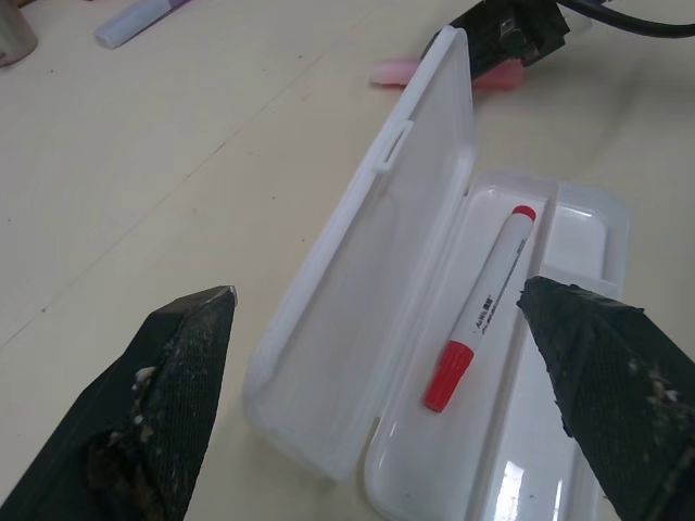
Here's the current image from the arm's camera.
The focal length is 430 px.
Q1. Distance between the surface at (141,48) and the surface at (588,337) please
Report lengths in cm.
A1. A straight line from the surface at (141,48) to the surface at (588,337) would be 46.2 cm long.

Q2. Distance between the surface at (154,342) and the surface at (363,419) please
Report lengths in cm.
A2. A straight line from the surface at (154,342) to the surface at (363,419) would be 14.0 cm long.

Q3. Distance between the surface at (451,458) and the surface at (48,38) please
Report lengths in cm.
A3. A straight line from the surface at (451,458) to the surface at (48,38) would be 53.0 cm long.

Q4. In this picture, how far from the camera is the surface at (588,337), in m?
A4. The estimated depth of the surface at (588,337) from the camera is 0.076 m.

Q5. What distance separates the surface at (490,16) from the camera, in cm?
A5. From where the picture was taken, the surface at (490,16) is about 24.9 cm away.

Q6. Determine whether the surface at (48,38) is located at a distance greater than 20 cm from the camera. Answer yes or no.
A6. Yes.

